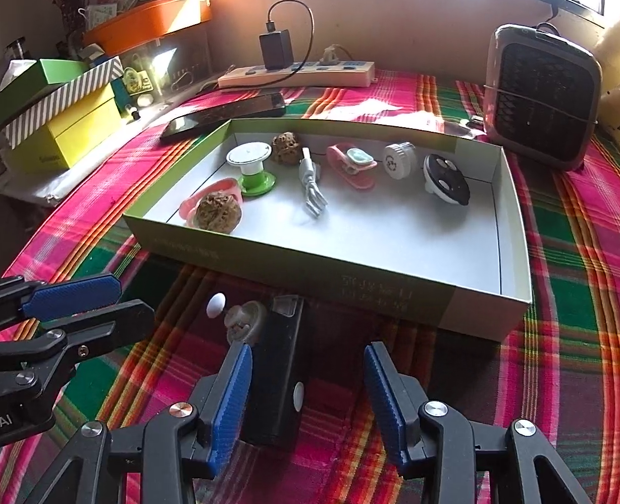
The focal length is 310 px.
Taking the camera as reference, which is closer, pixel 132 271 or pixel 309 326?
pixel 309 326

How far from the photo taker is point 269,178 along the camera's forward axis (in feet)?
0.787

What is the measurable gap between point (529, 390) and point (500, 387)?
0.058ft

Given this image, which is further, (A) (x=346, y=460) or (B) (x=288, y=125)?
(B) (x=288, y=125)

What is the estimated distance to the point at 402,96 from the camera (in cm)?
37.1

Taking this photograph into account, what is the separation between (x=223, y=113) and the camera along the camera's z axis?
0.354 metres

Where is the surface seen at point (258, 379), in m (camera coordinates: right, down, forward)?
(-0.020, 0.049, 0.113)

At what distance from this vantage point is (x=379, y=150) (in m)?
0.240

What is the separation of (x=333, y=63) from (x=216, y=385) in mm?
480

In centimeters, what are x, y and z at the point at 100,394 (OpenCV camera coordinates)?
(-12.1, 8.0, 13.5)

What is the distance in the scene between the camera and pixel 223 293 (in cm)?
17.6

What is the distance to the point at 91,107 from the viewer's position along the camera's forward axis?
0.382m

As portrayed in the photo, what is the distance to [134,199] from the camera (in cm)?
26.6

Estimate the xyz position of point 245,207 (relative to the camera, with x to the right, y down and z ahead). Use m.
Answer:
(-0.047, -0.033, 0.224)

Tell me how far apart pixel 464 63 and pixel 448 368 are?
1.760ft

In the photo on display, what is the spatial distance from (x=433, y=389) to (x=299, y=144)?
204mm

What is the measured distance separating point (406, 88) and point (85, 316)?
1.516 ft

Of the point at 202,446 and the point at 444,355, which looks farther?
the point at 444,355

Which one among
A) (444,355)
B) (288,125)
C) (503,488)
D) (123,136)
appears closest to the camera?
(503,488)

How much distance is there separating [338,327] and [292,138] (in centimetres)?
16.0

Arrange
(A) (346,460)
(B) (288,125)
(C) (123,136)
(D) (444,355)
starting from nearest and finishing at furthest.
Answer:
(A) (346,460), (D) (444,355), (B) (288,125), (C) (123,136)

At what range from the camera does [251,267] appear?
0.164m

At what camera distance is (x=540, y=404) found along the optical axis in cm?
10.7
